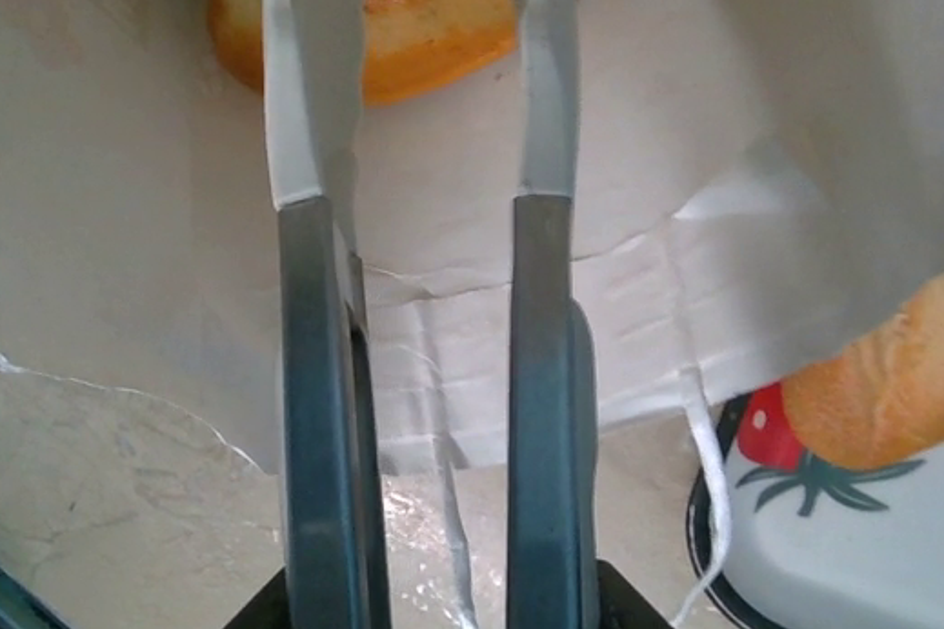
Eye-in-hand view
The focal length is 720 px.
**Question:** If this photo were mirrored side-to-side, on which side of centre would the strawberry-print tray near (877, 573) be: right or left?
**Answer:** left

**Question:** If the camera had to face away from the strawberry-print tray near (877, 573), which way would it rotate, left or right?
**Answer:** left

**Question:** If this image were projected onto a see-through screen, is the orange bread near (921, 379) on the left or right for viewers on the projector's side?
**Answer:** right

